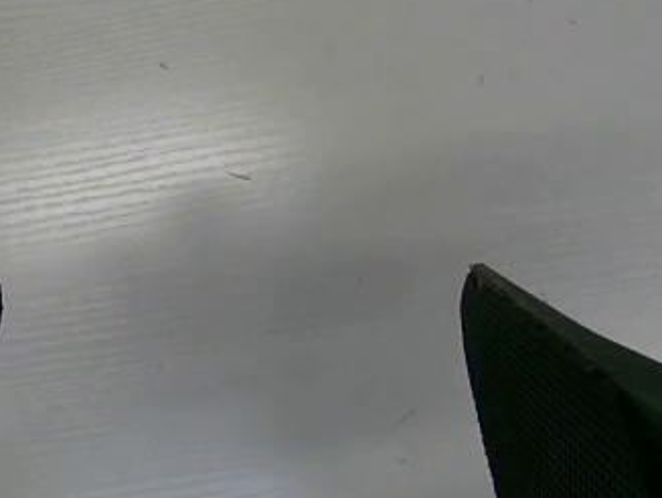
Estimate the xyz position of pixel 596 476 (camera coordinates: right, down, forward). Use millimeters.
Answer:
(29, 25, 93)

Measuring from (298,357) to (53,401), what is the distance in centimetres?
10.3

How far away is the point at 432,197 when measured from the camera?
1.145 ft

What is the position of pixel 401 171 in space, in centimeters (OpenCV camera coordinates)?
(3.0, -3.4, 34.6)

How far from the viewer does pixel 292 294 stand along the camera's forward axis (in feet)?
1.117

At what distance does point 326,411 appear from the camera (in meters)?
0.346

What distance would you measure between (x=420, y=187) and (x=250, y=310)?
0.296 feet

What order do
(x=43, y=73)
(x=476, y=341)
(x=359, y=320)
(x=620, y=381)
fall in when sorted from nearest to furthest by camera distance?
(x=620, y=381) → (x=476, y=341) → (x=43, y=73) → (x=359, y=320)

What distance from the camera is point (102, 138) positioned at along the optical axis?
0.322m

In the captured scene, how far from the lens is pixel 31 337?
12.66 inches

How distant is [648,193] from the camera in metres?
0.367

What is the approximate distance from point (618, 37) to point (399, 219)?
0.423ft

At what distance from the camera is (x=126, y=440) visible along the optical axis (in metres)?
0.331

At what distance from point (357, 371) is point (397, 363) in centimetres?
1.8

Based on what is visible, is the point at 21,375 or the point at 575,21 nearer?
the point at 21,375

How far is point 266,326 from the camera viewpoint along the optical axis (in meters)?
0.339

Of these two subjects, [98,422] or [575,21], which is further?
[575,21]

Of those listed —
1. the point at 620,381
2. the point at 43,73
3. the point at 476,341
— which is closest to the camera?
the point at 620,381

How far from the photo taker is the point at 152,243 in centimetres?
32.8

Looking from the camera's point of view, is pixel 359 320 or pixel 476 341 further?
pixel 359 320

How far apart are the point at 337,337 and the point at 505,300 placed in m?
0.223

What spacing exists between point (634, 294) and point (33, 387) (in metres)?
0.264

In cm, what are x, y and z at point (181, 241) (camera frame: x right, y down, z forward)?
(-6.3, -0.3, 33.1)
